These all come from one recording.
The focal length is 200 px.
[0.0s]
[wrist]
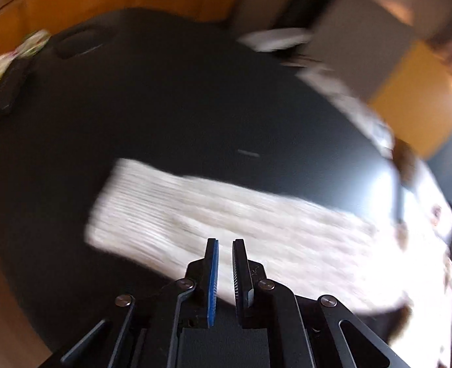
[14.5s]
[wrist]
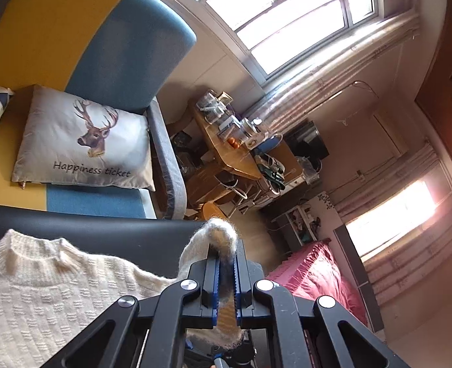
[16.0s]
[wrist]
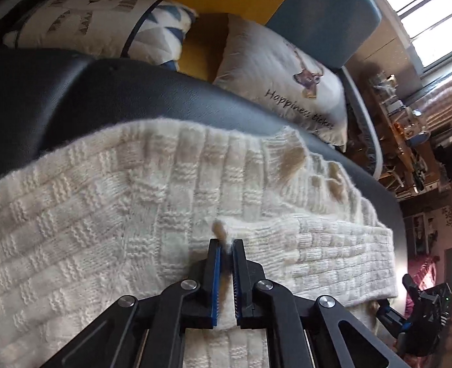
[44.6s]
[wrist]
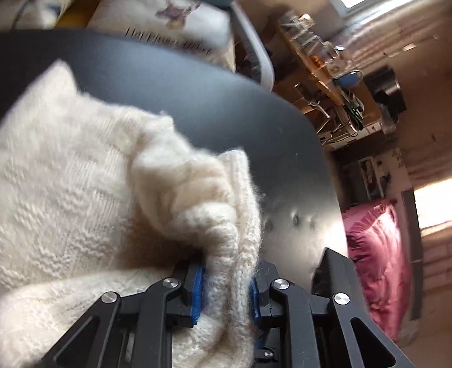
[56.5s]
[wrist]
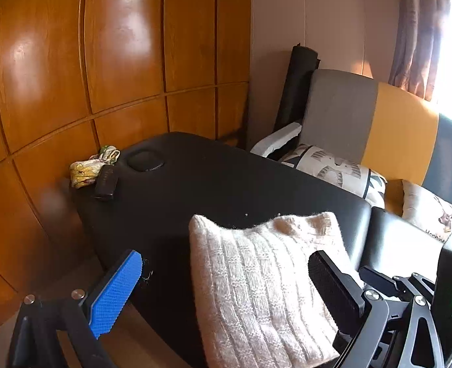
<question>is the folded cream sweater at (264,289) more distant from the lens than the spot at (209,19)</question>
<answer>No.</answer>
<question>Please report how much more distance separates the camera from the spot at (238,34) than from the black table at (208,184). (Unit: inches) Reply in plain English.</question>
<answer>The depth offset of the spot at (238,34) relative to the black table at (208,184) is 22.0 in.</answer>
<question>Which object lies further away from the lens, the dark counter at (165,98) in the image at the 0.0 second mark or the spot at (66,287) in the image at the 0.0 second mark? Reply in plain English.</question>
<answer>Checking the dark counter at (165,98) in the image at the 0.0 second mark against the spot at (66,287) in the image at the 0.0 second mark, the farther from the camera turns out to be the dark counter at (165,98) in the image at the 0.0 second mark.</answer>
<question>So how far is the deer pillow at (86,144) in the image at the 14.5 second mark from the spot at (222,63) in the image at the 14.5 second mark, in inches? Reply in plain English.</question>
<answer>Taking depth into account, the deer pillow at (86,144) in the image at the 14.5 second mark and the spot at (222,63) in the image at the 14.5 second mark are 36.8 in apart.</answer>
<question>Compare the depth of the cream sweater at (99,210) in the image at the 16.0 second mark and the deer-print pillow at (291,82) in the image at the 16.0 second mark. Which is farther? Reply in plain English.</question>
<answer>Of the two, the cream sweater at (99,210) in the image at the 16.0 second mark and the deer-print pillow at (291,82) in the image at the 16.0 second mark, the farther is the deer-print pillow.</answer>
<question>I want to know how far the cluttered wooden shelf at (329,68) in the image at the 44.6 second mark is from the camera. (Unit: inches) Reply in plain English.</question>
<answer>The cluttered wooden shelf at (329,68) in the image at the 44.6 second mark is at a depth of 42.0 in.</answer>
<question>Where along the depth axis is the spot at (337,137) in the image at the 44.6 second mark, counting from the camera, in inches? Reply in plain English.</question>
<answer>The spot at (337,137) in the image at the 44.6 second mark appears at a camera distance of 67.1 in.</answer>
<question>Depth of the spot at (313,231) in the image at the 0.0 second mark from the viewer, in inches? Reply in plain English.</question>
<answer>The estimated depth of the spot at (313,231) in the image at the 0.0 second mark from the camera is 9.0 in.</answer>
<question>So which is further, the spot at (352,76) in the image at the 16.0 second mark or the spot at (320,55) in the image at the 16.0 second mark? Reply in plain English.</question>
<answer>Between the spot at (352,76) in the image at the 16.0 second mark and the spot at (320,55) in the image at the 16.0 second mark, the object deeper in the scene is the spot at (352,76) in the image at the 16.0 second mark.</answer>
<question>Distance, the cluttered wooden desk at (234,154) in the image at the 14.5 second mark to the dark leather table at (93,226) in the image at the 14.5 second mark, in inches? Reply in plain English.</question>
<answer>distance from the cluttered wooden desk at (234,154) in the image at the 14.5 second mark to the dark leather table at (93,226) in the image at the 14.5 second mark is roughly 38.5 in</answer>
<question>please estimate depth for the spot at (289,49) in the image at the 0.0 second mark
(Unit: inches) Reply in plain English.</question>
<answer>The camera's distance to the spot at (289,49) in the image at the 0.0 second mark comes out to 27.0 in.</answer>
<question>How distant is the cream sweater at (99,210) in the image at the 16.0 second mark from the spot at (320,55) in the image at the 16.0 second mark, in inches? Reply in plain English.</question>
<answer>Taking depth into account, the spot at (320,55) in the image at the 16.0 second mark and the cream sweater at (99,210) in the image at the 16.0 second mark are 32.6 in apart.</answer>
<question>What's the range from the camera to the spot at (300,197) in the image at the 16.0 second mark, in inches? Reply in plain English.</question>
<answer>The depth at the spot at (300,197) in the image at the 16.0 second mark is 7.7 in.</answer>
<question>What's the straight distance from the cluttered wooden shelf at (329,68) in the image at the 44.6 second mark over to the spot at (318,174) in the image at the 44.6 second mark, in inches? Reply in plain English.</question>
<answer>The distance separating the cluttered wooden shelf at (329,68) in the image at the 44.6 second mark and the spot at (318,174) in the image at the 44.6 second mark is roughly 40.3 in.</answer>
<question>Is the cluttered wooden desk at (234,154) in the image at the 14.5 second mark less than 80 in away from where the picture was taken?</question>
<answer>Yes.</answer>
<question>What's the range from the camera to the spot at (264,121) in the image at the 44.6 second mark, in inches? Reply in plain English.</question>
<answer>The spot at (264,121) in the image at the 44.6 second mark is at a depth of 15.9 in.</answer>
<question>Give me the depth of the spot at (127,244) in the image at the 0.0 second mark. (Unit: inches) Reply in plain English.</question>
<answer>The spot at (127,244) in the image at the 0.0 second mark sits 6.6 in from the camera.</answer>
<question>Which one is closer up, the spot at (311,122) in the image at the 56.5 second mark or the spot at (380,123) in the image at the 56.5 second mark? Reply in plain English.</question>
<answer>In the comparison between the spot at (311,122) in the image at the 56.5 second mark and the spot at (380,123) in the image at the 56.5 second mark, the closer to the camera is the spot at (380,123) in the image at the 56.5 second mark.</answer>
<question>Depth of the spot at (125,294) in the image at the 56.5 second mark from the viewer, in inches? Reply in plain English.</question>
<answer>Measured from the camera, the spot at (125,294) in the image at the 56.5 second mark is 3.5 in away.</answer>
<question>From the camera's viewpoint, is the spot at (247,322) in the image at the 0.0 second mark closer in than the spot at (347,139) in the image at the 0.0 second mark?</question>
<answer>Yes.</answer>
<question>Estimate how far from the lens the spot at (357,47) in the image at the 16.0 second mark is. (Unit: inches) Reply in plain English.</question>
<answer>The range from the camera to the spot at (357,47) in the image at the 16.0 second mark is 21.2 in.</answer>
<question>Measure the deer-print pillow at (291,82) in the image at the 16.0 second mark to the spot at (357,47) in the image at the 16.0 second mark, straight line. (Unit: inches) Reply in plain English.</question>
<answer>The deer-print pillow at (291,82) in the image at the 16.0 second mark and the spot at (357,47) in the image at the 16.0 second mark are 17.5 in apart.</answer>
